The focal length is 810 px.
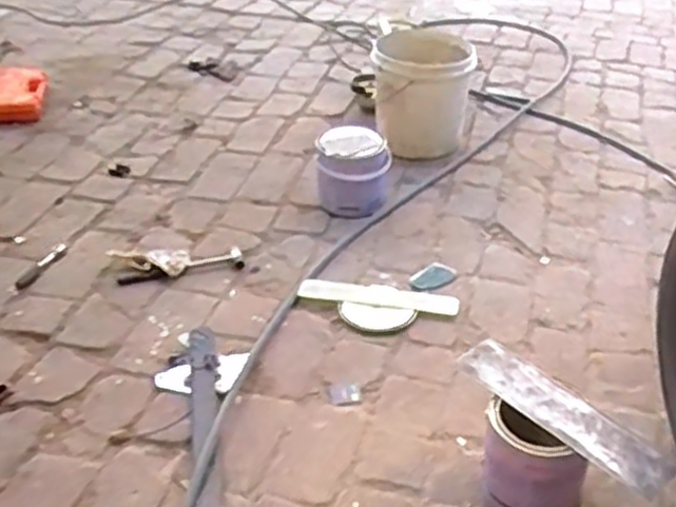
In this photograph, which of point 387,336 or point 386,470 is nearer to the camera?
point 386,470

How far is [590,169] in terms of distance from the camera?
2008 mm

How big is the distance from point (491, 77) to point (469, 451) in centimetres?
149.4

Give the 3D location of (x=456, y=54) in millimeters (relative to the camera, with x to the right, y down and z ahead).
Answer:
(292, -488, 1978)

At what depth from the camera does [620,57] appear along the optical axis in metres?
2.588

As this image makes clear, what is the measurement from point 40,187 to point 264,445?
3.301ft

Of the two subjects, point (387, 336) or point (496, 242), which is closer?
point (387, 336)

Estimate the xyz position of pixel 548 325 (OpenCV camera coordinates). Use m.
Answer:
(0.408, 0.138, 1.526)

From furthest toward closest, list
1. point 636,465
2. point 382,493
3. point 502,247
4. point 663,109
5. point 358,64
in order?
point 358,64
point 663,109
point 502,247
point 382,493
point 636,465

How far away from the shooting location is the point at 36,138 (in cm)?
203.7

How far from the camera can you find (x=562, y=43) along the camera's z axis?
2713mm

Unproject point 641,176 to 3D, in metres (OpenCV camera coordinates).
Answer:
(0.760, -0.194, 1.961)

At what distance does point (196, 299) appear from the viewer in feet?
5.195

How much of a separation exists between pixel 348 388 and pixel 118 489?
39.4 centimetres

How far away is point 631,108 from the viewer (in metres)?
2.328

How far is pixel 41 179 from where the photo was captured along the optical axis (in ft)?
6.498

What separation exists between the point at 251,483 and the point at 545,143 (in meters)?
1.301

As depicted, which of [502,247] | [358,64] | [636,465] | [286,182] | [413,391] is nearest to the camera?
[636,465]

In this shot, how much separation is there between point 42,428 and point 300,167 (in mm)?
941

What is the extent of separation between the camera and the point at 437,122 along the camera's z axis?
6.633 feet

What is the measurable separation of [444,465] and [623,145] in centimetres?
121.2

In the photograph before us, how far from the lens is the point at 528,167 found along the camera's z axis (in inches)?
80.12

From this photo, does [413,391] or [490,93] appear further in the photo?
[490,93]
